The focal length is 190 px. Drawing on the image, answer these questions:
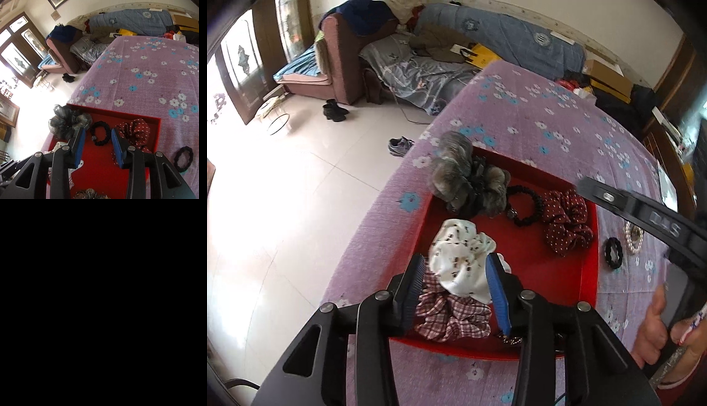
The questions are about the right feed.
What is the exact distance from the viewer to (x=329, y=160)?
3.647 feet

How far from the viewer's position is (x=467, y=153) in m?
0.196

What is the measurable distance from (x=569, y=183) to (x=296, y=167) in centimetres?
162.7

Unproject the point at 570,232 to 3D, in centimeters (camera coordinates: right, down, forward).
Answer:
(14.5, 3.0, 21.2)

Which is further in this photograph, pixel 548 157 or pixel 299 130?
pixel 299 130

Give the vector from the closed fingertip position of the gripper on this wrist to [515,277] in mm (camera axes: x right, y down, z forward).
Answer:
(31, 1, -39)

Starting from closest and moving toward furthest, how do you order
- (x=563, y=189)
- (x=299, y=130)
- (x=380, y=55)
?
(x=563, y=189)
(x=380, y=55)
(x=299, y=130)

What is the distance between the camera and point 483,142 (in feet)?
0.965

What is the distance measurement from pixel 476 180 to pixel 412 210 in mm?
84

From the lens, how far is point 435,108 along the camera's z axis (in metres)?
1.166

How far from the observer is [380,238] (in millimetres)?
206

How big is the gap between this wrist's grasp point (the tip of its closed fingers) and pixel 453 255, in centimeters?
2.4

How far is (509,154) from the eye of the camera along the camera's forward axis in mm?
295

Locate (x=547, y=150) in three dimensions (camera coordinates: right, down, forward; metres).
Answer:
(0.171, -0.108, 0.316)

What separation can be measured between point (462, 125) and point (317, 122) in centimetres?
170.8

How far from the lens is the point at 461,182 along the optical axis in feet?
0.618

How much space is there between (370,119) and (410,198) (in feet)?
4.725

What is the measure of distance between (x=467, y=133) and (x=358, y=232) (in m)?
0.219

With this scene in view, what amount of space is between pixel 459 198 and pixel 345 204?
40.93 inches

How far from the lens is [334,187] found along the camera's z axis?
3.397 ft

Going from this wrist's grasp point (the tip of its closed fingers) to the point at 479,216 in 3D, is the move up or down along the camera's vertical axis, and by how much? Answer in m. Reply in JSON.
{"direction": "up", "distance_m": 0.025}

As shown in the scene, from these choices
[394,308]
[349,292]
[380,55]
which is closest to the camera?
[394,308]

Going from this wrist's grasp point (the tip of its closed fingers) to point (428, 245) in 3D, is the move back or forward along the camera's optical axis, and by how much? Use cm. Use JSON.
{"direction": "forward", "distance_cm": 7.3}

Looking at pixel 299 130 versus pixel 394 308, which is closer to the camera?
pixel 394 308

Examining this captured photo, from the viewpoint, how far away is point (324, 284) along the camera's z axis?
793 millimetres

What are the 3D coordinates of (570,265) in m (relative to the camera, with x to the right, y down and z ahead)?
(0.156, 0.077, 0.222)

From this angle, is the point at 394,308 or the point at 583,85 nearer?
the point at 394,308
